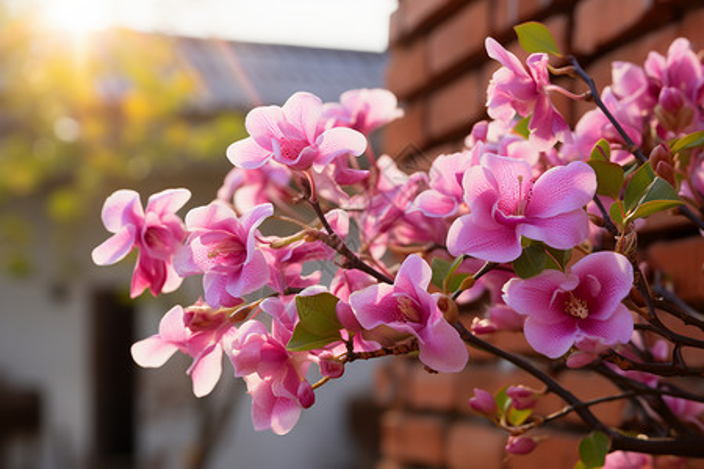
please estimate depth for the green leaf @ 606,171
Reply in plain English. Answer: Relative to the camera, the green leaf @ 606,171 sits at a depth of 73.8cm.
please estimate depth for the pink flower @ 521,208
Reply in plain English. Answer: Relative to the camera, the pink flower @ 521,208 sits at a depth of 70.0cm.
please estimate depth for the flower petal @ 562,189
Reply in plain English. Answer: Relative to the camera, the flower petal @ 562,189 sits at a depth of 68.9cm.
